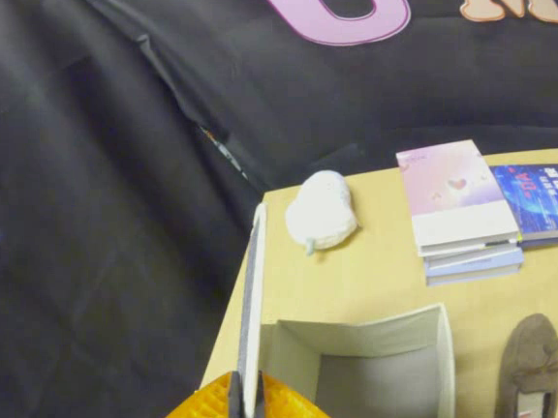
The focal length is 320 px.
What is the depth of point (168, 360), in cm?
65.9
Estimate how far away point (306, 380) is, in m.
0.41
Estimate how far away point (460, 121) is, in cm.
58.2
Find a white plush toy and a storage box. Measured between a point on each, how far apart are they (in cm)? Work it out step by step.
White plush toy: at (321, 221), depth ≈ 55.0 cm
Storage box: at (372, 371), depth ≈ 41.1 cm
Offset in the image plane ≈ 26.8 cm
Depth offset = 55.0 − 41.1 = 13.9 cm
Distance = √(offset in the image plane² + depth offset²) = √(26.8² + 13.9²) = 30.2 cm
